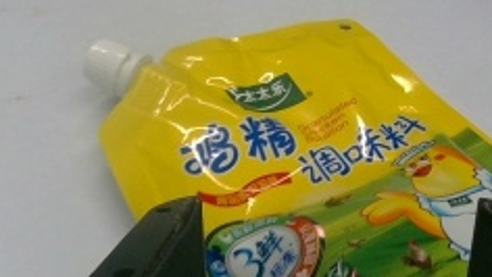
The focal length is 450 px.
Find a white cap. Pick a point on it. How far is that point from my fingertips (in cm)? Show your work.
Where the fingertips would meet: at (332, 234), depth: about 11.4 cm
White cap: at (113, 63), depth: about 18.5 cm
Ahead = object depth - fingertip depth = 18.5 - 11.4 = 7.1 cm
Right of the fingertips: about -8.4 cm
Down from the fingertips: about -6.5 cm
Distance = sqrt(ahead^2 + right^2 + down^2) = sqrt(7.1^2 + (-8.4)^2 + (-6.5)^2) = 12.8 cm
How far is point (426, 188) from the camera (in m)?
0.156
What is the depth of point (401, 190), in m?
0.158
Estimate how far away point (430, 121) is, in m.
0.200
